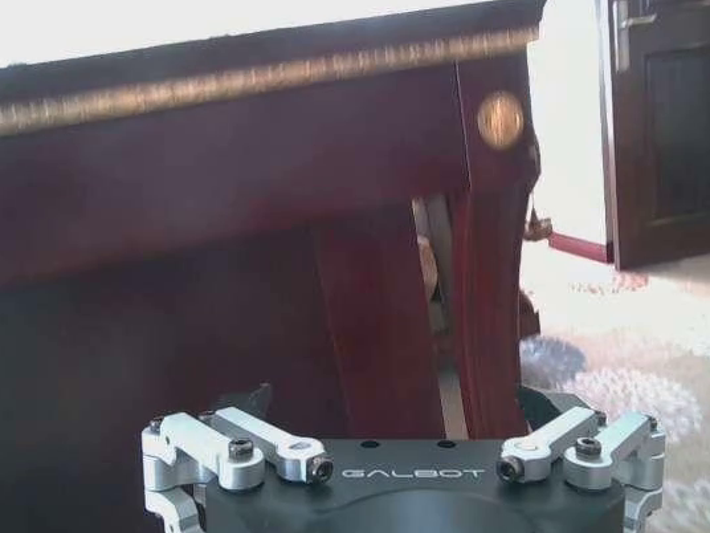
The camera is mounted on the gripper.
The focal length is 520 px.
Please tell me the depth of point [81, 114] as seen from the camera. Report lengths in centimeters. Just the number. 38.7
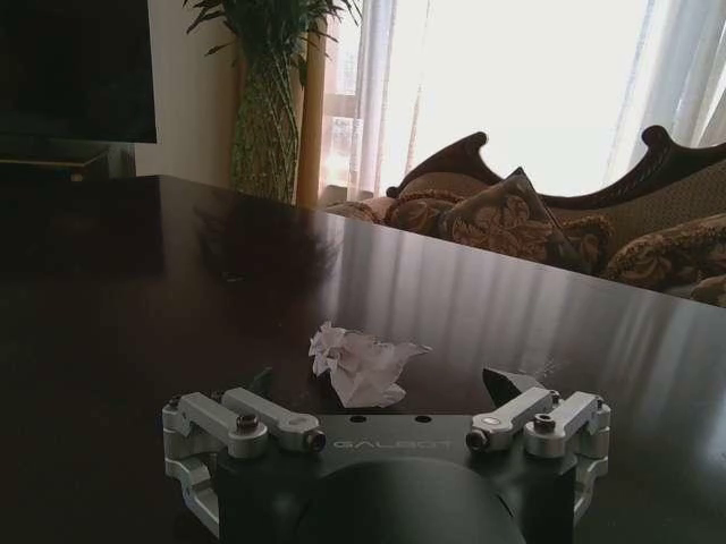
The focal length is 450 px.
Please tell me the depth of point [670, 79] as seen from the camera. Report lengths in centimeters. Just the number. 174.6
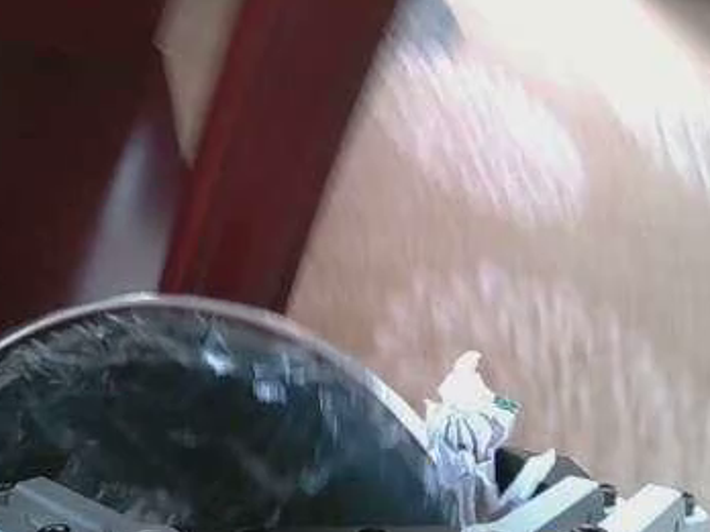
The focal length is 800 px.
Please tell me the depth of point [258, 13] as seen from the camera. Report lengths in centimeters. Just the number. 34.2
